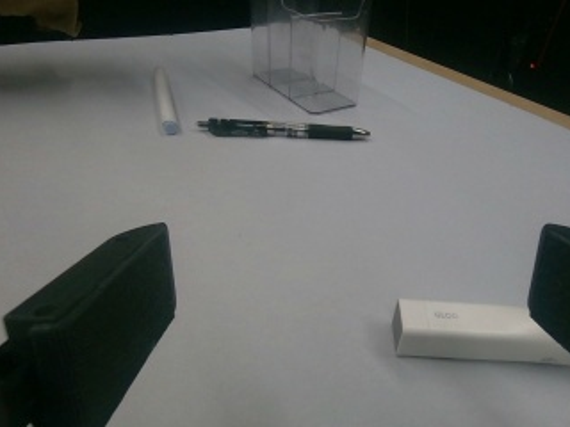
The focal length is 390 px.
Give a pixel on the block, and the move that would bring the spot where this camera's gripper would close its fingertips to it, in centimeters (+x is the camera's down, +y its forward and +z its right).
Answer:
(467, 328), offset (4.3, 5.0, 6.3)

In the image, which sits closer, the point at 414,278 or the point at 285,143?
the point at 414,278

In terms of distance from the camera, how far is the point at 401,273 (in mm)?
214

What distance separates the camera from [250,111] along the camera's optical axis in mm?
376

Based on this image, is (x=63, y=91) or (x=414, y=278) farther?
(x=63, y=91)

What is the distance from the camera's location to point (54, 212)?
24.8 centimetres

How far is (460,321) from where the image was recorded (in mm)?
164

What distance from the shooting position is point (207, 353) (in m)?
0.174

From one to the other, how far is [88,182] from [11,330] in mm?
241

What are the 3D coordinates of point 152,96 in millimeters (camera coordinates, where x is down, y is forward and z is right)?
(-116, 393, -131)

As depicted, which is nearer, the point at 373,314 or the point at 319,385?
the point at 319,385

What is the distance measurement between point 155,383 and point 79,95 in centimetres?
32.4

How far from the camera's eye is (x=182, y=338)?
179 millimetres

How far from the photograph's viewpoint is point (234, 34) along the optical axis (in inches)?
23.30

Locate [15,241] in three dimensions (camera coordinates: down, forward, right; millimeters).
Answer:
(16, 228, -152)

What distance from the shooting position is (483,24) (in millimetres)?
1448

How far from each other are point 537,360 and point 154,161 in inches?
10.63

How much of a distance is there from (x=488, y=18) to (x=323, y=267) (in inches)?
64.46
